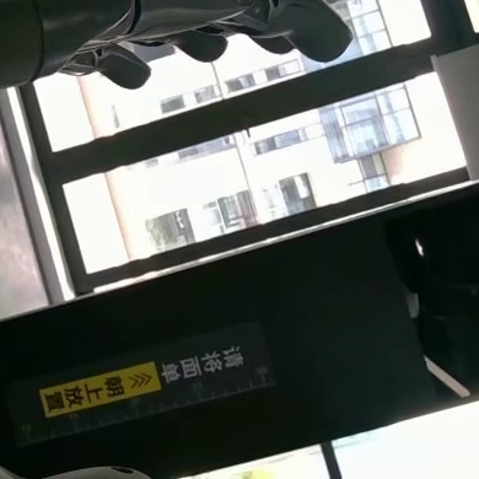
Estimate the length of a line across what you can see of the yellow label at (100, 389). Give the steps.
Real size ≈ 8.2 cm
Opposite edges: (41, 404), (157, 375)
Size in the image = √((157 − 41)² + (404 − 375)²) = 120 px
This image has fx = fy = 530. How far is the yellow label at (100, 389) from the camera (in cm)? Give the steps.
Depth = focal length × real size ÷ size in the image = 530 × 8.2 ÷ 120 = 36.2 cm
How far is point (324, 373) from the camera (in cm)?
33.9
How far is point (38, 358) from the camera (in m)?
0.363
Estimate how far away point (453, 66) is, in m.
1.666
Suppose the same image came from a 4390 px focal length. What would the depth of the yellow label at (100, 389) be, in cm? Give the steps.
Depth = focal length × real size ÷ size in the image = 4390 × 8.2 ÷ 120 = 300.0 cm
